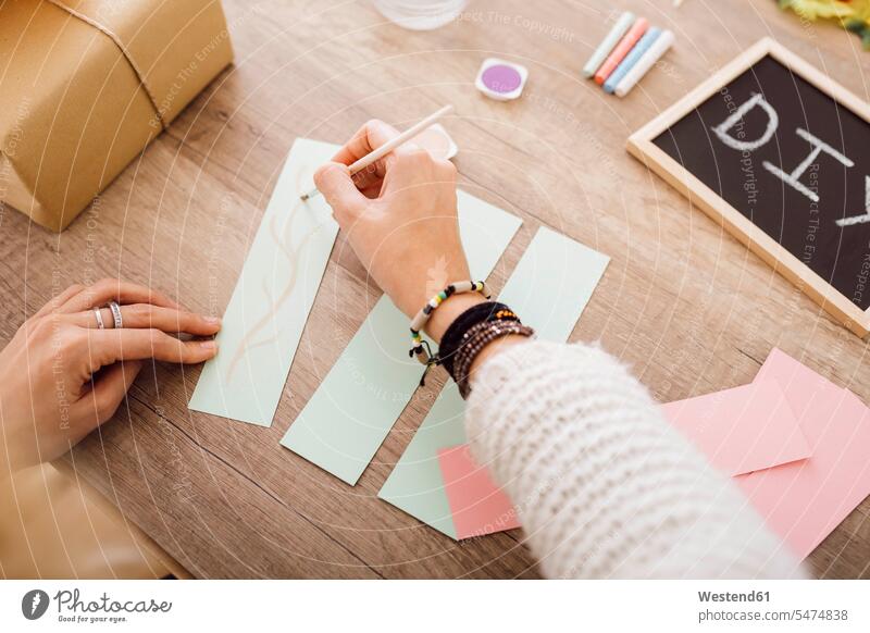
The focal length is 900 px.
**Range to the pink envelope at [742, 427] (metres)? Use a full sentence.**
The z-distance from the camera to the pink envelope at [742, 427] is 0.644 metres.

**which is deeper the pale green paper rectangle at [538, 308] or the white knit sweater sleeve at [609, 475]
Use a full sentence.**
Of the two, the pale green paper rectangle at [538, 308] and the white knit sweater sleeve at [609, 475], the farther is the pale green paper rectangle.

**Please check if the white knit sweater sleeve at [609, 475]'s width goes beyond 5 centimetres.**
Yes.

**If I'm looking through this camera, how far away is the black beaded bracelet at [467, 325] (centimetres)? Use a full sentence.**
Relative to the camera, the black beaded bracelet at [467, 325] sits at a depth of 61.2 centimetres.

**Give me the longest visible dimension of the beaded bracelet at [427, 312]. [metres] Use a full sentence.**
At full length, the beaded bracelet at [427, 312] measures close to 0.065 metres.

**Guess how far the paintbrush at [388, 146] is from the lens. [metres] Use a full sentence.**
From the viewpoint of this photo, the paintbrush at [388, 146] is 0.655 metres away.

